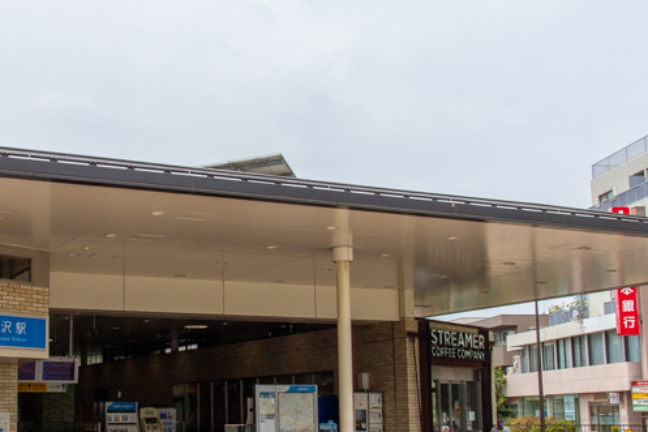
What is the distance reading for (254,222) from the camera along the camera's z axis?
12.3 metres

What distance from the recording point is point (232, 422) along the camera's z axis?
22.3 meters

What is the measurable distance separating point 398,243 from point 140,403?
14.7 m

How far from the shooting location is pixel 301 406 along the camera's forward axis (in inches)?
736

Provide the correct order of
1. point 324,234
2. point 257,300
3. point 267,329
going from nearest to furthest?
point 324,234, point 257,300, point 267,329

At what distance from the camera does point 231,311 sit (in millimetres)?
17761

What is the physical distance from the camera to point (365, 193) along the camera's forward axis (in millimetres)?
11661

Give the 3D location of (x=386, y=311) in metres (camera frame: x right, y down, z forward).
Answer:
(1.39, 2.19, 19.78)

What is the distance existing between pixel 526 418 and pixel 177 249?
119 ft

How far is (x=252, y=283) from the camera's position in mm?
18000

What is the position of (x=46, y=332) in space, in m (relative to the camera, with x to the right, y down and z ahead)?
(-4.45, 1.85, 13.18)

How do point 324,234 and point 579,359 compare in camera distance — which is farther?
point 579,359

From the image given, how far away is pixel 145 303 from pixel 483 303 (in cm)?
956

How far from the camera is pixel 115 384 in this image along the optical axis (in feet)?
92.8

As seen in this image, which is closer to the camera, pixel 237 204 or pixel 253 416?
pixel 237 204

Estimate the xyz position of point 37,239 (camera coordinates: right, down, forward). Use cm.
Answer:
(-446, 35, 1287)

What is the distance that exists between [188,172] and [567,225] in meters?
6.03

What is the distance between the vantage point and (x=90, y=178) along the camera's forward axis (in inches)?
375

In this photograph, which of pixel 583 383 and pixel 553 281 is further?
pixel 583 383

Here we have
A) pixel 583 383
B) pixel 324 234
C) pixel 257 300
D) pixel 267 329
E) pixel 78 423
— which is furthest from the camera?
pixel 583 383

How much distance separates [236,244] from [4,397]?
4.59 metres

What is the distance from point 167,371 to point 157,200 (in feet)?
50.6

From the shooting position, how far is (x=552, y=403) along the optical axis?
169 ft
